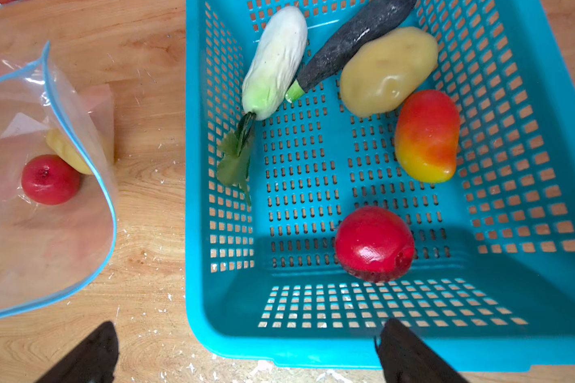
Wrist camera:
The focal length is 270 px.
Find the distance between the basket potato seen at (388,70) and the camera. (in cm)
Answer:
About 25.2 centimeters.
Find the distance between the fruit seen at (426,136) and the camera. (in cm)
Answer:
About 23.8 centimeters.
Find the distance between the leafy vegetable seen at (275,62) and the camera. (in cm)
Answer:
About 29.0 centimeters.
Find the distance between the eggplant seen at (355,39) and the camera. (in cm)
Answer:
About 29.0 centimeters.
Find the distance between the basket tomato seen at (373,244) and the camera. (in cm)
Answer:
About 21.9 centimeters.
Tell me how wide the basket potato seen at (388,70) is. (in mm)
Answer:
About 63 millimeters.
